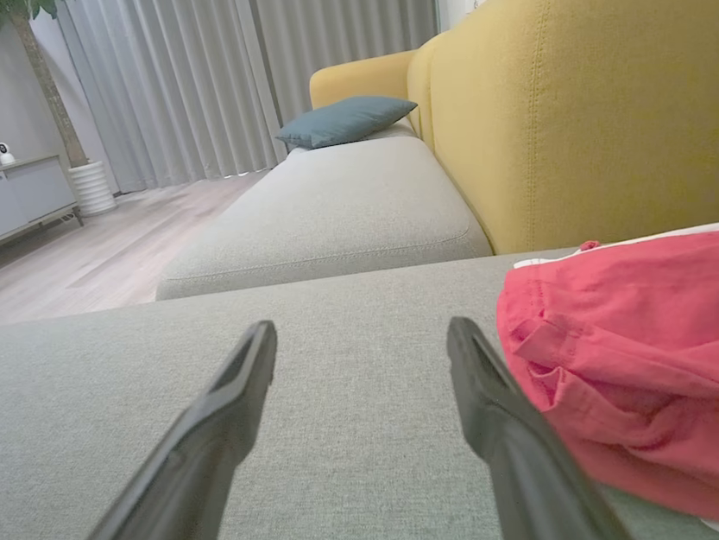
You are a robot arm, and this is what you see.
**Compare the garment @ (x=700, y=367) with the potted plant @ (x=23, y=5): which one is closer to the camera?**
The garment.

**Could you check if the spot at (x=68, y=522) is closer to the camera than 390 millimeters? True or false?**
True.

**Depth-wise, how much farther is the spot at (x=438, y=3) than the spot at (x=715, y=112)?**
2660 millimeters.

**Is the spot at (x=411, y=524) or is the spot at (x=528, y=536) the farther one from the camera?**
The spot at (x=411, y=524).

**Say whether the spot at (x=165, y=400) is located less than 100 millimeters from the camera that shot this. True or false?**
False.

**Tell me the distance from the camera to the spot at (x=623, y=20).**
464 millimeters.

